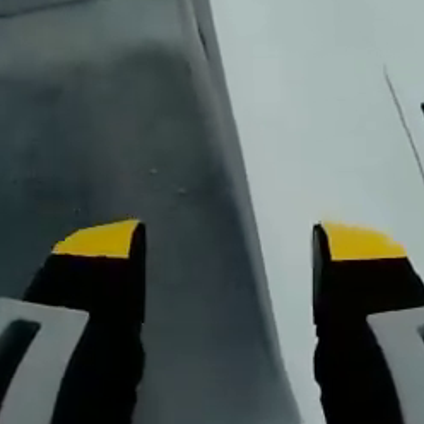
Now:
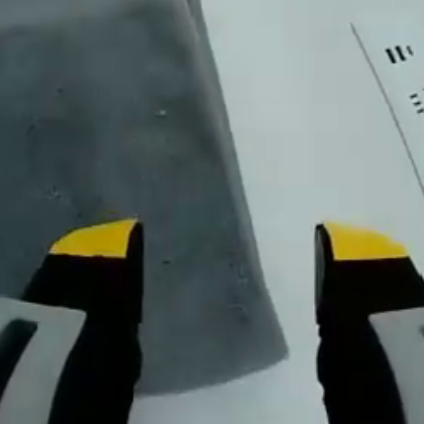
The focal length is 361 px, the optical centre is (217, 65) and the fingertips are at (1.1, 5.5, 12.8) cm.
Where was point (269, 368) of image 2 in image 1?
out of view
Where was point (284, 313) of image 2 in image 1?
[297, 380]
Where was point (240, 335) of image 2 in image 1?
[251, 402]
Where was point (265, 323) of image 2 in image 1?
[277, 390]
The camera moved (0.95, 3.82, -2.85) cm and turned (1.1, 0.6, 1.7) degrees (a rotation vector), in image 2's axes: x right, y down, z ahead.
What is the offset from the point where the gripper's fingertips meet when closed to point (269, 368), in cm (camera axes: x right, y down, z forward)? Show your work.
Match in image 1: out of view, so can't triangulate
Depth ≈ 15.0 cm
Right of the camera ≈ 2.9 cm
Down from the camera ≈ 17.4 cm
From the fingertips = (right, down, depth) - fingertips = (2.9, 17.4, 15.0) - (1.1, 5.5, 12.8) = (1.8, 11.9, 2.2) cm
Between the fingers? no
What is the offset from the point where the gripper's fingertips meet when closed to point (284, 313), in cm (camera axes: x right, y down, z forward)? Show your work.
Match in image 1: (297, 380)
Lens distortion: too large to triangulate
Depth ≈ 16.8 cm
Right of the camera ≈ 3.8 cm
Down from the camera ≈ 14.2 cm
From the fingertips = (right, down, depth) - fingertips = (3.8, 14.2, 16.8) - (1.1, 5.5, 12.8) = (2.7, 8.7, 4.0) cm
Between the fingers? no
